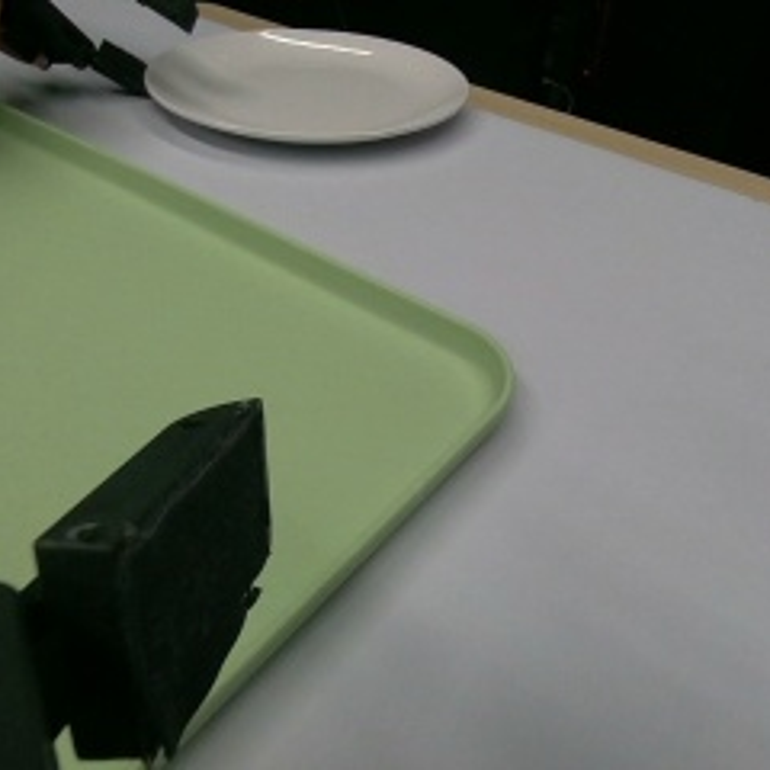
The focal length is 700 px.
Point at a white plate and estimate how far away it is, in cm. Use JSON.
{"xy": [316, 88], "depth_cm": 46.0}
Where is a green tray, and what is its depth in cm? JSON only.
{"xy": [40, 303], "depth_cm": 27.2}
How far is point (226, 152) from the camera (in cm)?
38.7
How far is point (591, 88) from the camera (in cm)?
169.4
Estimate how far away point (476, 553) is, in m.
0.208
